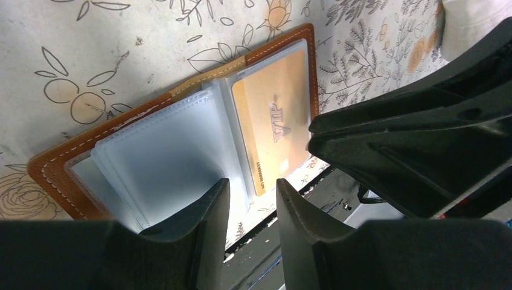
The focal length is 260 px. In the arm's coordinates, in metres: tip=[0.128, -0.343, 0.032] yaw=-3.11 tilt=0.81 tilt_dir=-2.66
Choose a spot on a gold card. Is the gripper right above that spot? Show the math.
Gold card: pixel (271, 93)
Spot straight below the gripper: (239, 171)
Error right in the image ≈ 0.024 m
Error up in the image ≈ 0.043 m
Image right, in the arm's axes = (cos(yaw), sin(yaw)) = (cos(-3.11), sin(-3.11)) = (-1.000, -0.032)
Image up, in the arm's axes = (-sin(yaw), cos(yaw)) = (0.032, -1.000)
Move = error right × image right + error up × image up = 0.024 × (-1.000, -0.032) + 0.043 × (0.032, -1.000) = (-0.023, -0.044) m
New position = tip + move = (0.128, -0.343) + (-0.023, -0.044) = (0.105, -0.387) m
Length of the move = √((-0.023)² + (-0.044)²) = 0.050 m
Lined up (within 0.02 m)? 0.050 ≥ 0.02, so no
